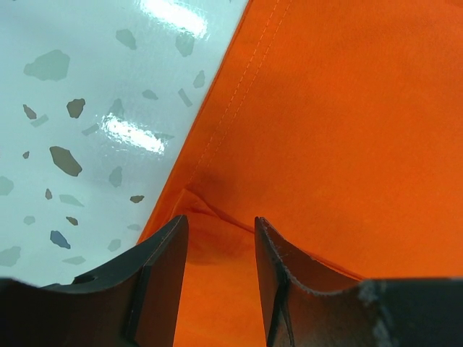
(1) The orange cloth located at (327, 131), left or right of the fingertips, and how much? [inches]
Solution: Estimate: 2.5 inches to the right.
(2) 2.8 inches forward along the gripper axis — would that still leave it short of the orange cloth located at (327, 131)? Reply YES or NO.
Solution: NO.
